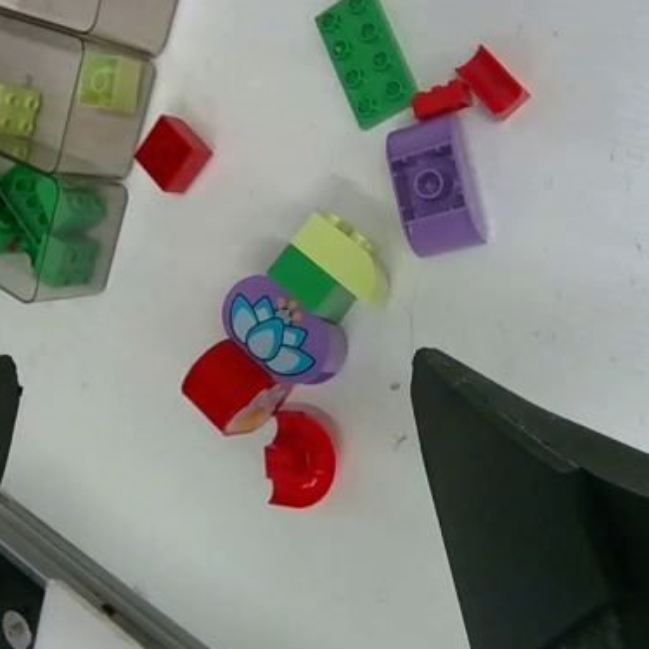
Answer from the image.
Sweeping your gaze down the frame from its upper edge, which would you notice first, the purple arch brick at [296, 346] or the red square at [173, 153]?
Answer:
the red square
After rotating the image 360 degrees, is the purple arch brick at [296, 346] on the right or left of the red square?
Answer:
right
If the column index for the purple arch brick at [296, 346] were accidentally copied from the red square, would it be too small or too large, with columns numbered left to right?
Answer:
too small
